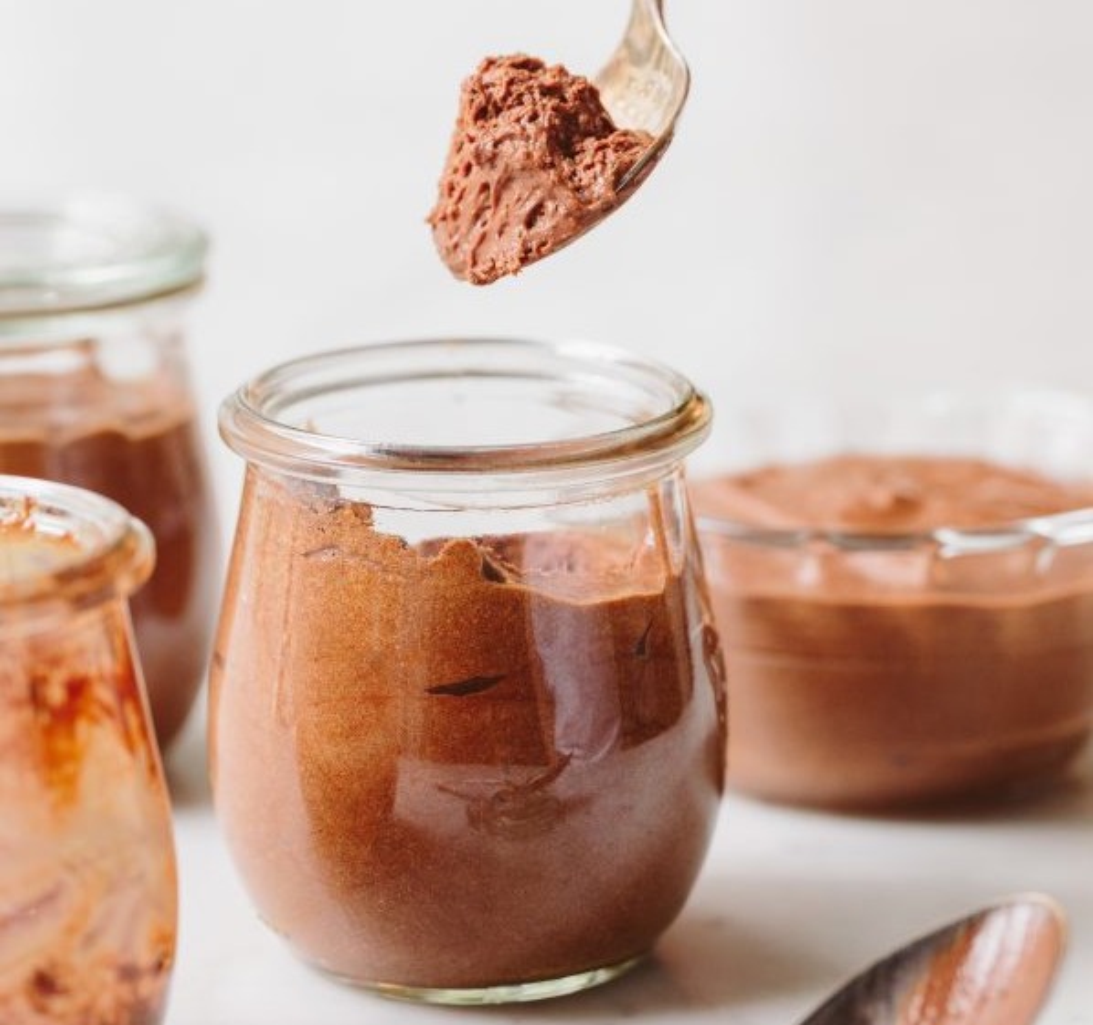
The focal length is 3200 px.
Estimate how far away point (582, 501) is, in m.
0.431
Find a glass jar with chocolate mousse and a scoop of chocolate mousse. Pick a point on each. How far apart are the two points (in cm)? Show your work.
Glass jar with chocolate mousse: pixel (468, 664), depth ≈ 41.7 cm
Scoop of chocolate mousse: pixel (527, 167), depth ≈ 43.5 cm
Difference in the image plane ≈ 6.7 cm
Depth difference = 43.5 - 41.7 = 1.8 cm
Distance = sqrt(difference in the image plane^2 + depth difference^2) = sqrt(6.7^2 + 1.8^2) = 6.9 cm
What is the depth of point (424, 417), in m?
0.469
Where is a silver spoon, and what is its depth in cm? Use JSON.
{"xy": [960, 972], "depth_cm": 42.3}
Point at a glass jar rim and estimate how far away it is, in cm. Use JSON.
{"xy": [465, 360], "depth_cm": 46.7}
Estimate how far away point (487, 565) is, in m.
0.421
